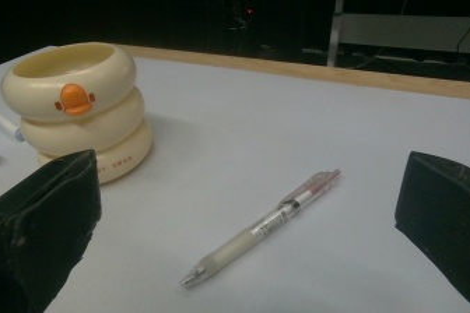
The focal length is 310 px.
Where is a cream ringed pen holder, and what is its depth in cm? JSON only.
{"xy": [73, 95], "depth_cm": 21.0}
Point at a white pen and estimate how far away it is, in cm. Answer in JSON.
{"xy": [10, 127], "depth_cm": 35.5}
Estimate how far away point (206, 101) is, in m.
0.377
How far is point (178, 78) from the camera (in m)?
0.441
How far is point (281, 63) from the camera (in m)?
0.505
